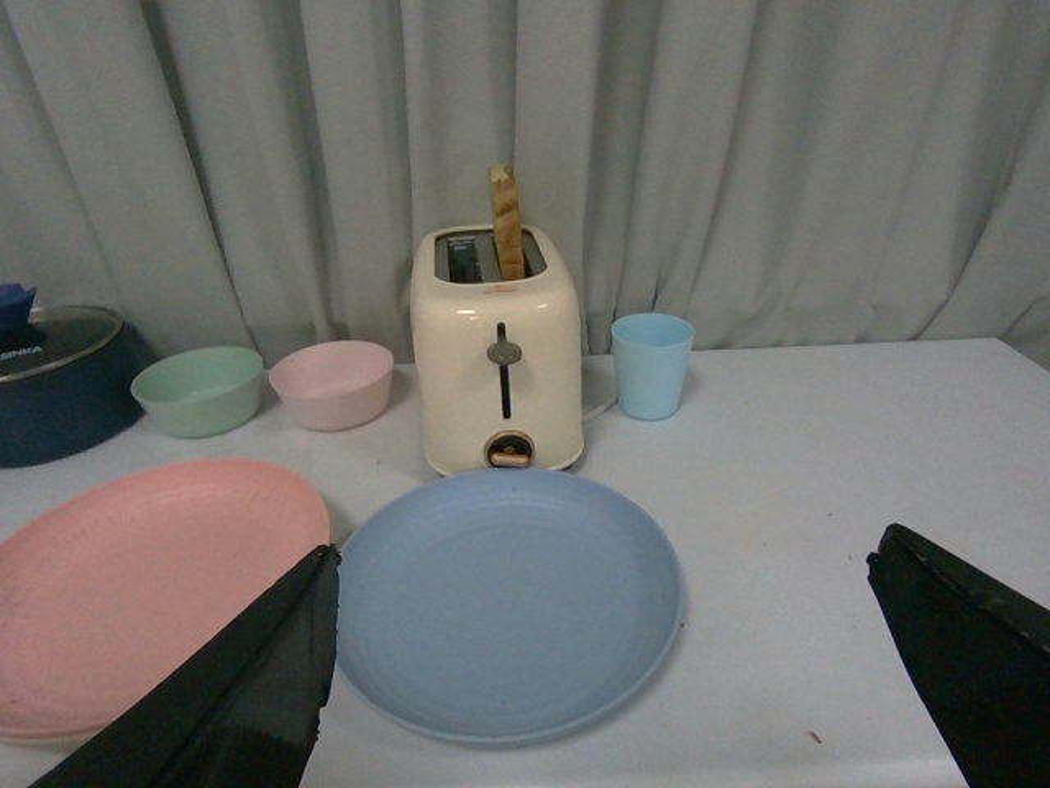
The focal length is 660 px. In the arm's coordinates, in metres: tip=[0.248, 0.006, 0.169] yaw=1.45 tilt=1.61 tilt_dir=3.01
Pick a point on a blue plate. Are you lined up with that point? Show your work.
Blue plate: at (511, 600)
Spot straight below the gripper: below the picture
Gap right in the picture ≈ -0.026 m
Gap up in the picture ≈ 0.244 m
Picture right, in the arm's axes = (cos(yaw), sin(yaw)) = (cos(1.45), sin(1.45)) = (0.121, 0.993)
Picture up, in the arm's axes = (-sin(yaw), cos(yaw)) = (-0.993, 0.121)
Move = gap right × picture right + gap up × picture up = -0.026 × (0.121, 0.993) + 0.244 × (-0.993, 0.121) = (-0.245, 0.004) m
Target = tip + move = (0.248, 0.006) + (-0.245, 0.004) = (0.003, 0.010) m
Distance to move = √((-0.245)² + 0.004²) = 0.245 m
Lined up (within 0.02 m)? 0.245 ≥ 0.02, so no
